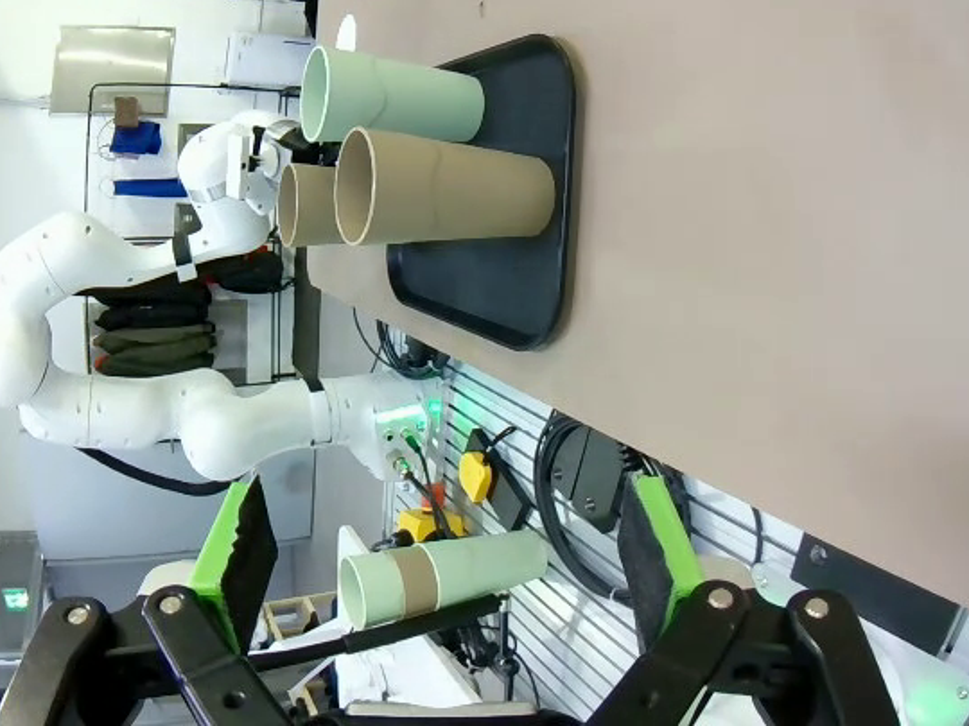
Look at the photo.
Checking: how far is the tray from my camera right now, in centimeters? 58.2 centimetres.
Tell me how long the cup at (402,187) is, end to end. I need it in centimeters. 17.2 centimetres.
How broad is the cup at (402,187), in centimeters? 7.1 centimetres.
